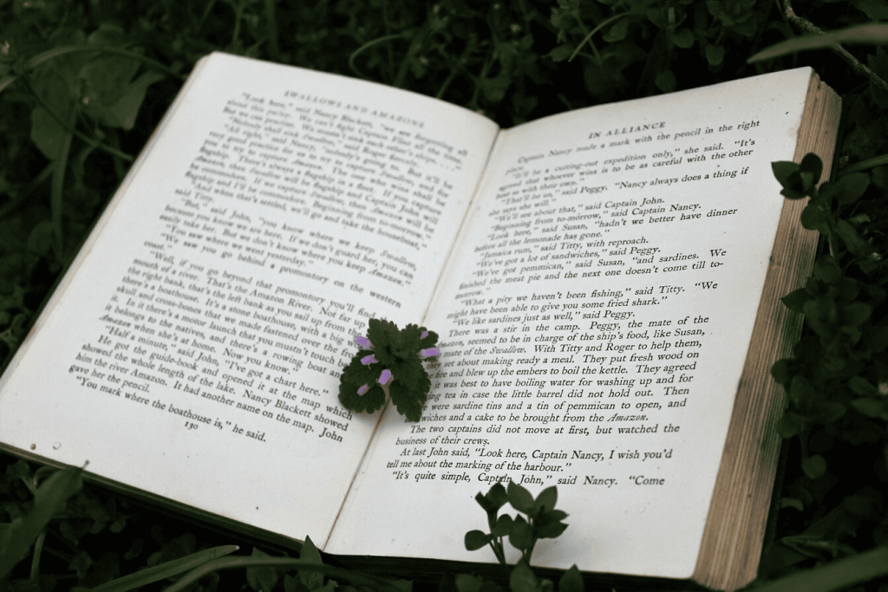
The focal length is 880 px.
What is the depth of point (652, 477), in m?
0.255
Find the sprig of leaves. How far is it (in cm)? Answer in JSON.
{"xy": [389, 369], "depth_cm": 29.9}
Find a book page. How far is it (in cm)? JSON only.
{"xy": [591, 332], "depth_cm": 28.8}
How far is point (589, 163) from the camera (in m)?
0.330
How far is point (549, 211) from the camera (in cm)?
32.6
